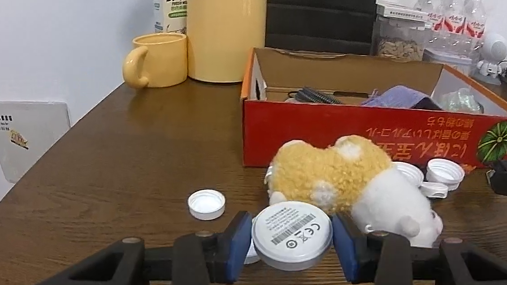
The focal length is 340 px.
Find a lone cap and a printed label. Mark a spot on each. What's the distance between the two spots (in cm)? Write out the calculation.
Lone cap: pixel (205, 205), depth ≈ 25.9 cm
Printed label: pixel (292, 236), depth ≈ 14.5 cm
Gap across the image ≈ 7.0 cm
Depth gap = 25.9 - 14.5 = 11.4 cm
Distance = sqrt(gap across the image^2 + depth gap^2) = sqrt(7.0^2 + 11.4^2) = 13.4 cm
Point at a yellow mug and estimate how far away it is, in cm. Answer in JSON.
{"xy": [158, 60], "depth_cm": 50.1}
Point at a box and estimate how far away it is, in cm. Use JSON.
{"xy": [385, 133], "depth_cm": 31.9}
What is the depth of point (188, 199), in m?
0.28
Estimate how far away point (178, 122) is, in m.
0.41
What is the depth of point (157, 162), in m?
0.32
